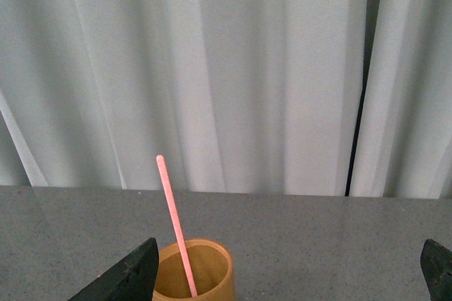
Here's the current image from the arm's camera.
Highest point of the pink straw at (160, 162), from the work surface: 20.9 centimeters
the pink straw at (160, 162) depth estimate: 30.6 centimeters
